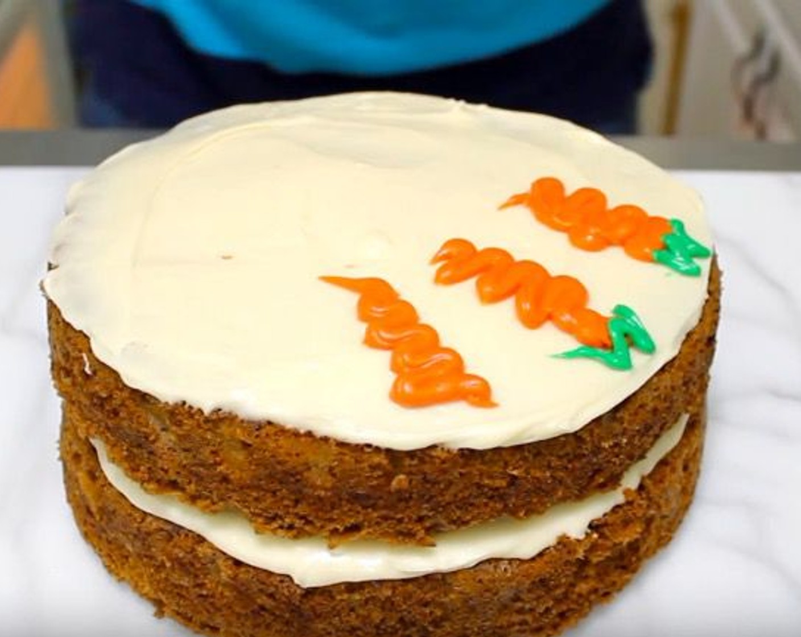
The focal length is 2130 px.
[request] How far do you reckon the orange frosting carrot @ (594, 219) is from the frosting top layer @ (355, 208)? No need to be exact.
[reply] ~3 inches
[request] Before I go further, how long is the frosting top layer @ (355, 208)? No need to be exact.
[reply] ~9 inches
[request] Where along the depth axis is the orange frosting carrot @ (594, 219), counting from the camera? No need to be exact.
[reply] ~29 inches
